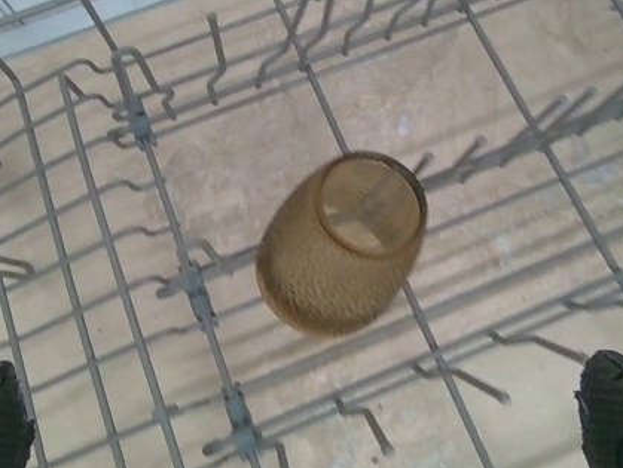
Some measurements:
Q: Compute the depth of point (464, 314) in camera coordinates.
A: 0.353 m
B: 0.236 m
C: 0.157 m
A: A
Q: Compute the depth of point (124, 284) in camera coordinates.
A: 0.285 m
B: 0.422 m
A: A
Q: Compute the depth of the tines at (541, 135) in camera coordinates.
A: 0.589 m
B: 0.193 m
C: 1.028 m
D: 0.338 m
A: D
